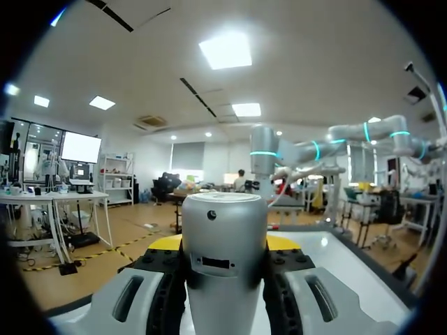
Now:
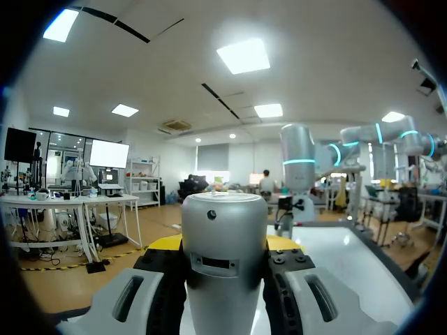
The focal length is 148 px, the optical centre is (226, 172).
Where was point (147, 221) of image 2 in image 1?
[120, 220]
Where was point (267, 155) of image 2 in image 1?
[242, 155]
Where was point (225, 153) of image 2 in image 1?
[201, 152]
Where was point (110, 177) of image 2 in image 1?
[81, 172]
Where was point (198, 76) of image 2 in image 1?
[177, 70]
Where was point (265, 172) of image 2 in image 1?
[240, 171]
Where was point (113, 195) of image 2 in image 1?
[83, 191]
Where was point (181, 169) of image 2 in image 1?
[155, 167]
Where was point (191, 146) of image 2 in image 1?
[166, 144]
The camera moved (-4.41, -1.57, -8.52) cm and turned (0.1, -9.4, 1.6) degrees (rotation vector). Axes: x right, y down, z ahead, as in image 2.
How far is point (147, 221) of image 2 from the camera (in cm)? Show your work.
Match in image 1: (120, 220)
Lens distortion: too large to triangulate
Depth ≈ 283.2 cm
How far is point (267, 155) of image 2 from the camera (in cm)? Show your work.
Match in image 1: (242, 155)
Lens distortion: small
Without the rotation = (242, 155) rotated by (-0.1, 9.4, -1.6) degrees = (267, 154)
Shift in y = 154 - 155 = -1 px, too small to triangulate
Depth ≈ 508.8 cm
